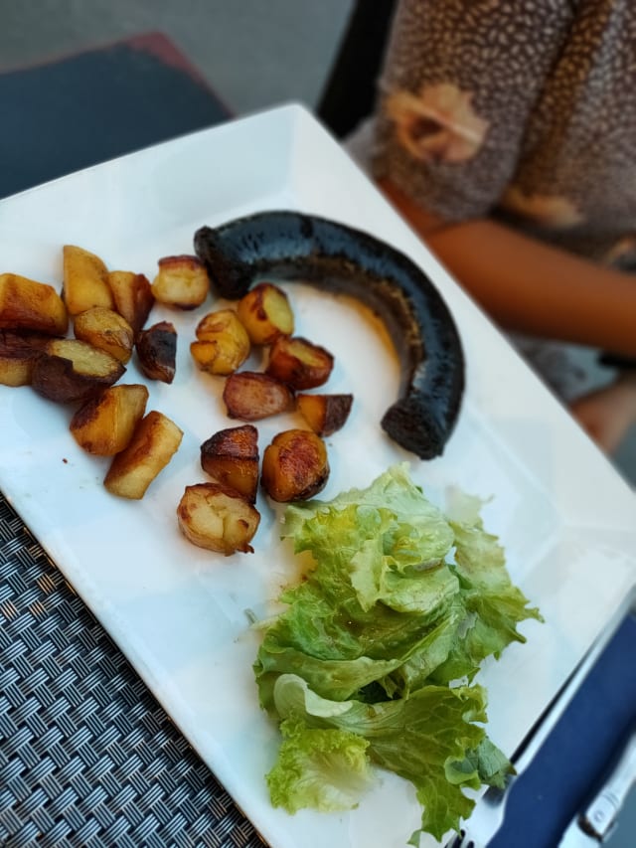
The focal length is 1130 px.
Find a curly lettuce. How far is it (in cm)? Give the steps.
Location: (389, 651)
Edges: (406, 466), (412, 842)
Size in the image = √((412 − 406)² + (842 − 466)²) = 376 px
Actual size ≈ 15.2 cm
Depth = focal length × actual size ÷ size in the image = 1130 × 15.2 ÷ 376 = 45.7 cm
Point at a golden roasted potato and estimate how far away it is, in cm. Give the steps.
Location: (74, 371)
Edges: (31, 374), (124, 367)
Size in the image = √((124 − 31)² + (374 − 367)²) = 93 px
Actual size ≈ 3.9 cm
Depth = focal length × actual size ÷ size in the image = 1130 × 3.9 ÷ 93 = 47.4 cm
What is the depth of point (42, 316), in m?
0.476
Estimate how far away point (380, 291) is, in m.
0.573
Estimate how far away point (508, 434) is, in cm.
58.4
